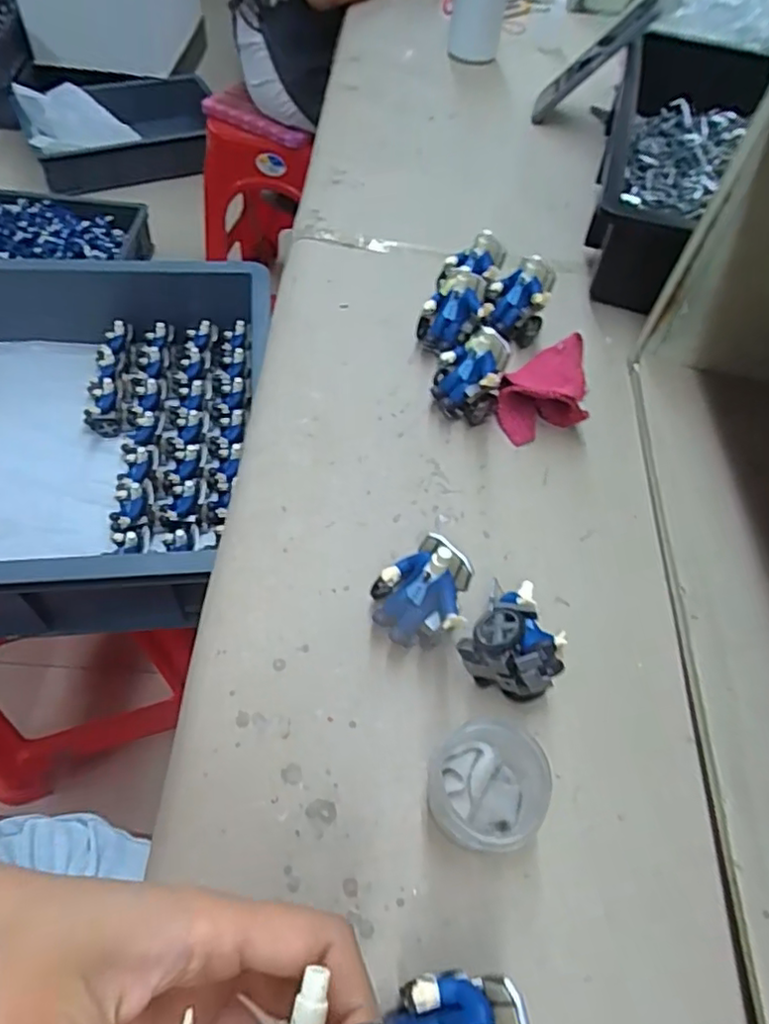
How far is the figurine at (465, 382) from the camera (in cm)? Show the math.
Endpoints: (485, 326), (457, 420)
Real size ≈ 7.0 cm
Size in pixels = √((485 - 457)² + (420 - 326)²) = 98 px
Focal length ≈ 630 px
Distance from the camera = focal length × real size / size in pixels = 630 × 7.0 / 98 = 45.0 cm
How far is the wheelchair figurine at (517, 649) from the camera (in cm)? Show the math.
Endpoints: (490, 598), (548, 689)
Real size ≈ 5.9 cm
Size in pixels = √((548 - 490)² + (689 - 598)²) = 108 px
Distance from the camera = focal length × real size / size in pixels = 630 × 5.9 / 108 = 34.4 cm
